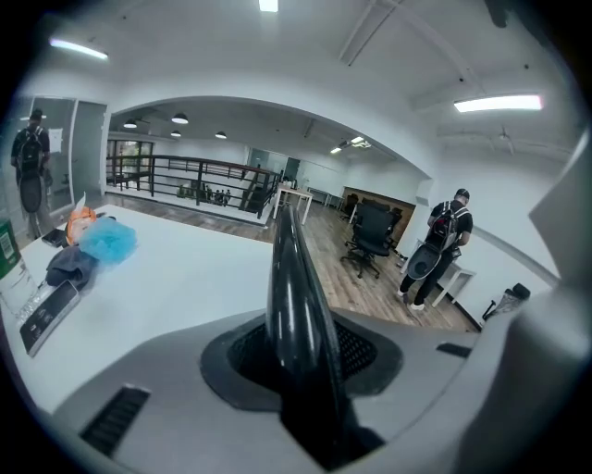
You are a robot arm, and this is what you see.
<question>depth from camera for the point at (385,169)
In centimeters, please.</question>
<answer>446.4</answer>
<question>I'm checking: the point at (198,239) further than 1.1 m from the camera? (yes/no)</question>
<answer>No</answer>
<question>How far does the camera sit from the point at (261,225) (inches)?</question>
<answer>105.6</answer>
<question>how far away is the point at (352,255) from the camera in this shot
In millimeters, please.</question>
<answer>2493</answer>
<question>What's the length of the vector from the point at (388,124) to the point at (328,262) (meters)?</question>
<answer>2.985</answer>
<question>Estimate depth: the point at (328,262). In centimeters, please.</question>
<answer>213.3</answer>
